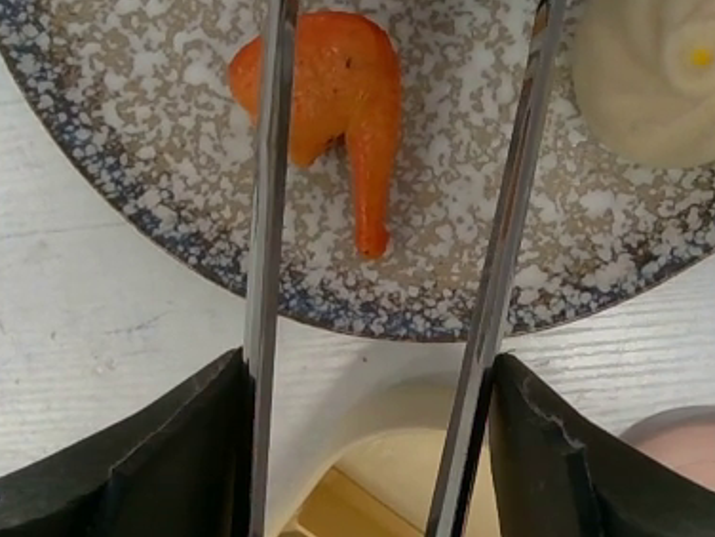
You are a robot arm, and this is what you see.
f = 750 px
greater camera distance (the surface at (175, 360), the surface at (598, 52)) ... surface at (175, 360)
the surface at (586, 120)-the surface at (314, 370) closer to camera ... surface at (586, 120)
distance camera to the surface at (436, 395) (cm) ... 25
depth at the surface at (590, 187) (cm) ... 23
